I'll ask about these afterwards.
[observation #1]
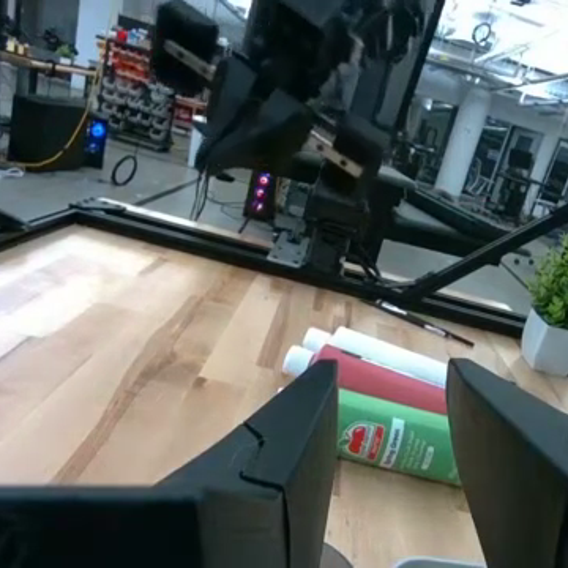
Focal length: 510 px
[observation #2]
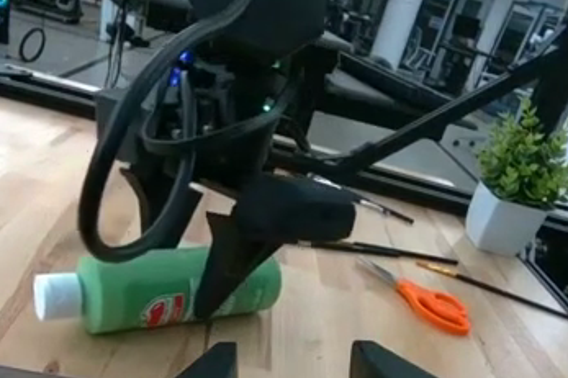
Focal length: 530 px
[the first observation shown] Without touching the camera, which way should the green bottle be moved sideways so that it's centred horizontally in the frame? Left
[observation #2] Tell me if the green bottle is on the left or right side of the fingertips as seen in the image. Left
